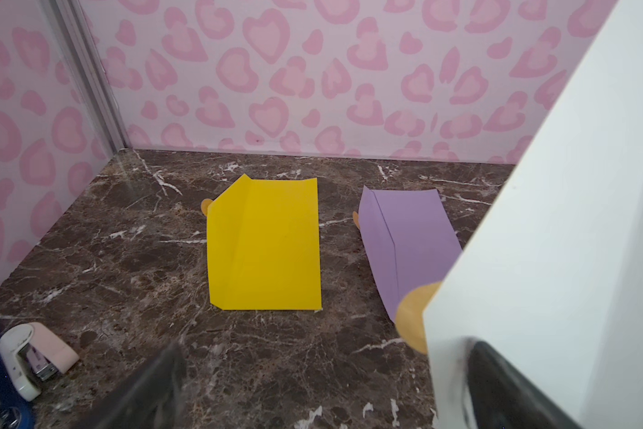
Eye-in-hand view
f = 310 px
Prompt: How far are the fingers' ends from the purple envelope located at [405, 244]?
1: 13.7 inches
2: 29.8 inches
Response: 1

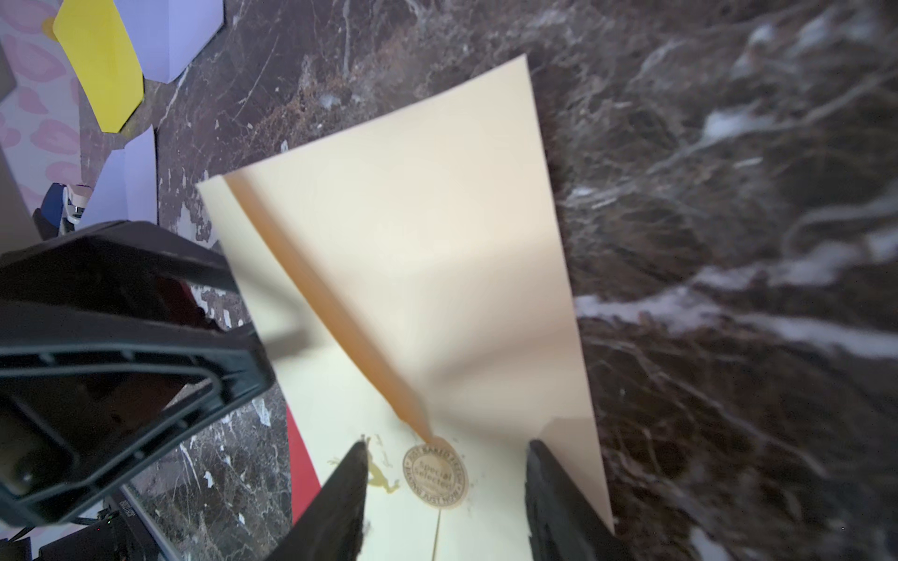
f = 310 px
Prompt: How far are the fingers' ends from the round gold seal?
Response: 0.8 inches

